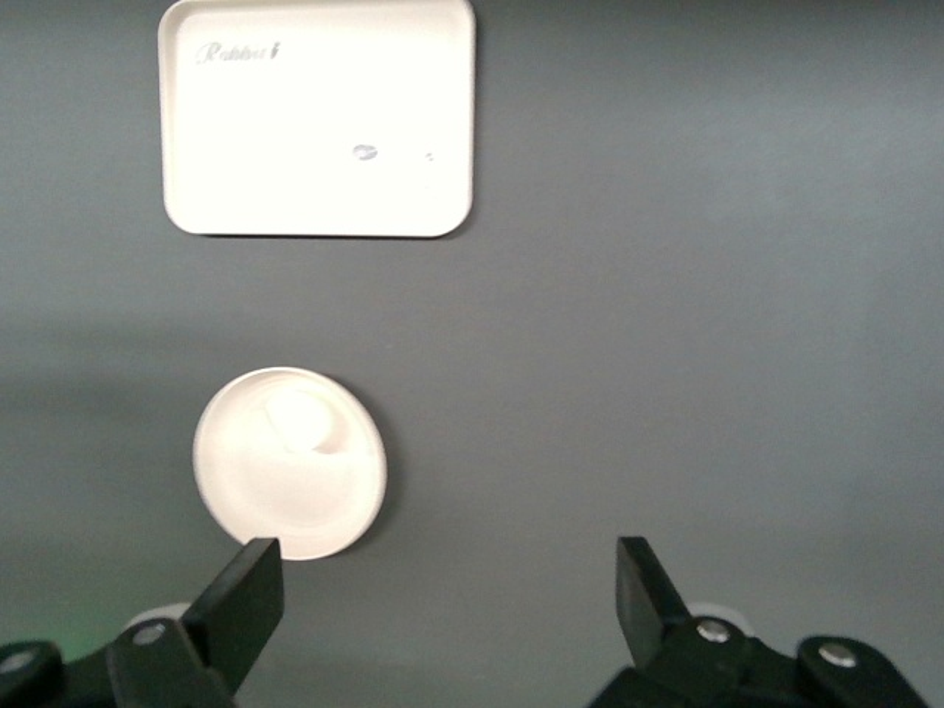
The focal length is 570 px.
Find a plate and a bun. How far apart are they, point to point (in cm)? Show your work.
Plate: at (337, 509), depth ≈ 58.3 cm
Bun: at (303, 418), depth ≈ 57.4 cm
Gap across the image ≈ 10.0 cm
Depth gap = 58.3 − 57.4 = 0.9 cm
Distance = √(gap across the image² + depth gap²) = √(10.0² + 0.9²) = 10.0 cm
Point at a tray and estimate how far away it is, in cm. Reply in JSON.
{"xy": [317, 117], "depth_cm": 54.2}
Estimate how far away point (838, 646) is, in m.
0.098
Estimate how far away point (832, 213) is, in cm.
49.7
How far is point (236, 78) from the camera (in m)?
0.547
